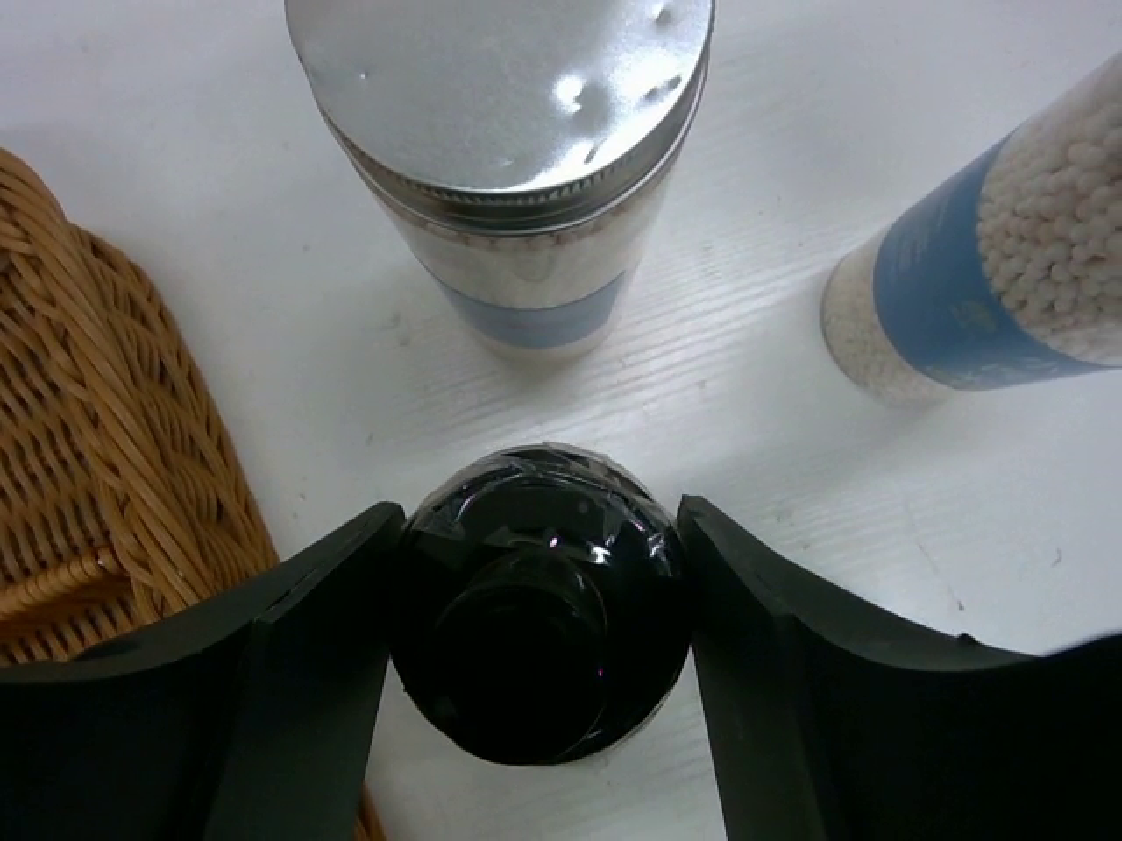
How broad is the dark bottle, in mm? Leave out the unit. 51
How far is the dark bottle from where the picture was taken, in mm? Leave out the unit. 95
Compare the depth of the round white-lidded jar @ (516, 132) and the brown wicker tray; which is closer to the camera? round white-lidded jar
